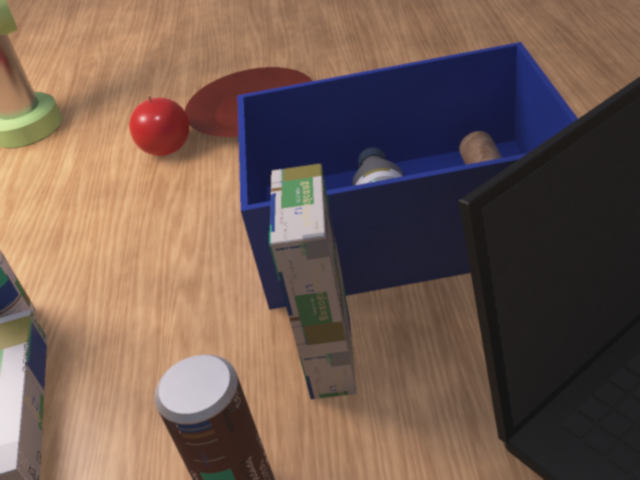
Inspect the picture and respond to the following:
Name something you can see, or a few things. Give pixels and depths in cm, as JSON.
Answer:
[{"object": "box", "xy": [312, 279], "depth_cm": 49.9}]

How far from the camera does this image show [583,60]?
36.55 inches

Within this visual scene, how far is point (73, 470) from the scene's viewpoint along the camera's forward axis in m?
0.571

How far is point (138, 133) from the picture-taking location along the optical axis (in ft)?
2.852

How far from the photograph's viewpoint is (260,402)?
59.3 centimetres

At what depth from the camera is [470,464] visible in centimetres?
52.1

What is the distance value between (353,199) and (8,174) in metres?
0.552

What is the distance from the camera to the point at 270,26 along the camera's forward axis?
1.161 m

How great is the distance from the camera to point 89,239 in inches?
31.50

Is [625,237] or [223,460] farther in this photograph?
[625,237]

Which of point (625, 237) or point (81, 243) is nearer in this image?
point (625, 237)

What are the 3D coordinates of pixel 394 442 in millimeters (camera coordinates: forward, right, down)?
(545, 57, 154)

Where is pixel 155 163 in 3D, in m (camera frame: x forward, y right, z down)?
(0.900, -0.207, -0.096)

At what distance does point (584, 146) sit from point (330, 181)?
38.6 cm

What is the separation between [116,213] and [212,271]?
0.175 meters

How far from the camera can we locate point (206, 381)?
444 mm

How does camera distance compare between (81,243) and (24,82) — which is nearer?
(81,243)

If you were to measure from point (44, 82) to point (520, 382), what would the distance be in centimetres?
92.4
